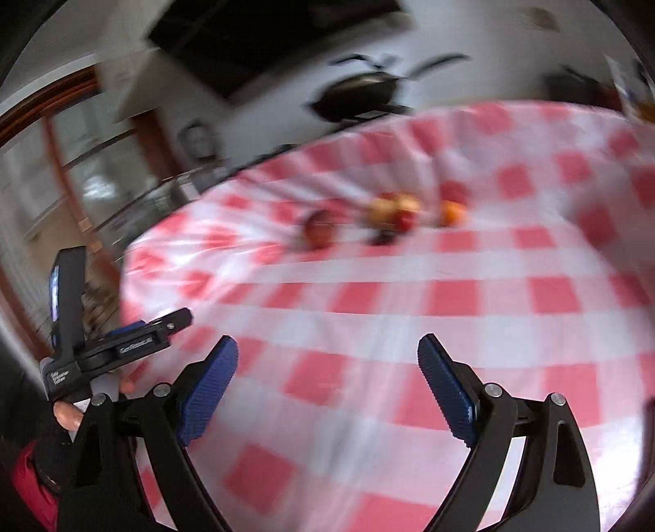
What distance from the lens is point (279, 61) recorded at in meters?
0.736

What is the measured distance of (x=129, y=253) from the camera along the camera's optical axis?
1.182 feet

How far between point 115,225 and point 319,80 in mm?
1461

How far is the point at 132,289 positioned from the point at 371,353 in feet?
1.379

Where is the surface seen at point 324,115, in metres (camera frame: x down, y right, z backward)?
(-0.452, -0.011, -0.629)

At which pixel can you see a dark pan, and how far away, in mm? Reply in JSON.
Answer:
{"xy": [360, 93], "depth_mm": 523}

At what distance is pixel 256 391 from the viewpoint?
9.01 inches

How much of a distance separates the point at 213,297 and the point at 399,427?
0.387 metres

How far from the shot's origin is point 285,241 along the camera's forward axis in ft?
1.661

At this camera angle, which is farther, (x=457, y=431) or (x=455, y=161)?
(x=455, y=161)

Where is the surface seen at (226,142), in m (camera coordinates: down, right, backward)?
(-0.698, -0.550, -1.146)

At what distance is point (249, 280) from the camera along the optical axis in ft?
1.455

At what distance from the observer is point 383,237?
36.7 cm

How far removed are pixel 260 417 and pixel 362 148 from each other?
1.324 feet

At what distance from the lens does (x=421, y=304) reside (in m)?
0.248

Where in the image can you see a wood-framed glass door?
(81,163)

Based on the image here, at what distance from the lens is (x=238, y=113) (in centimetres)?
102.3

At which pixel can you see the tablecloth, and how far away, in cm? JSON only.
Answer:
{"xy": [409, 307], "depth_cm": 25.1}

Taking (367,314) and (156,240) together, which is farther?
(156,240)

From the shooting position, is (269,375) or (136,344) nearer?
(136,344)
